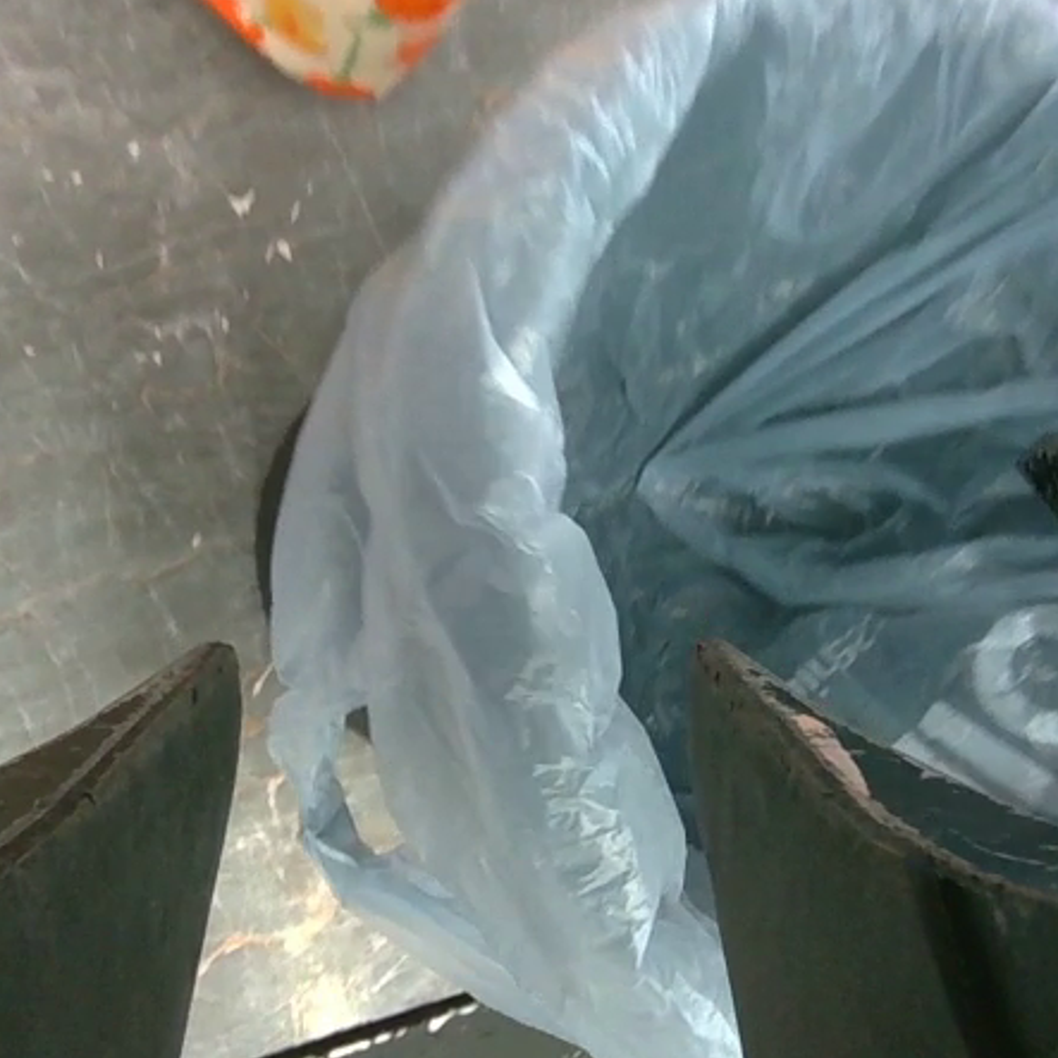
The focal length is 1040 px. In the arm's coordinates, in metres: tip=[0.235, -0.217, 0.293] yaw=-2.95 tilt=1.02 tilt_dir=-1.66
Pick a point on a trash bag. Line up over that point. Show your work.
Trash bag: at (832, 247)
Spot straight below the gripper: (165, 639)
Gap right in the picture ≈ 0.150 m
Gap up in the picture ≈ 0.111 m
Picture right, in the arm's axes = (cos(yaw), sin(yaw)) = (cos(-2.95), sin(-2.95)) = (-0.982, -0.190)
Picture up, in the arm's axes = (-sin(yaw), cos(yaw)) = (0.190, -0.982)
Move = gap right × picture right + gap up × picture up = 0.150 × (-0.982, -0.190) + 0.111 × (0.190, -0.982) = (-0.126, -0.138) m
New position = tip + move = (0.235, -0.217) + (-0.126, -0.138) = (0.109, -0.355) m
Distance to move = √((-0.126)² + (-0.138)²) = 0.187 m
Lined up before the move (within 0.02 m)? 0.187 ≥ 0.02, so no
